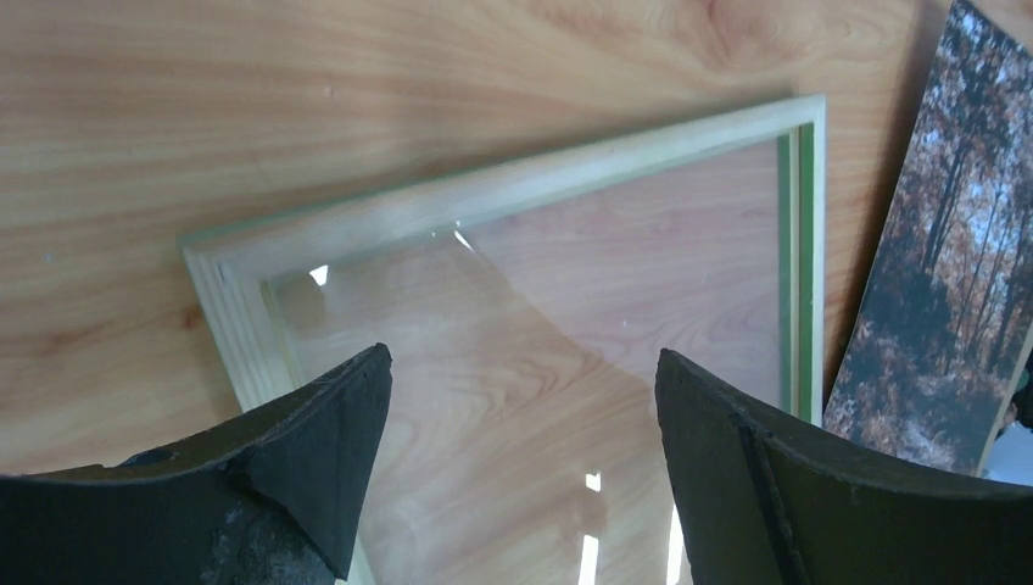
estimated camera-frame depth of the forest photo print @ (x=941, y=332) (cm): 47.2
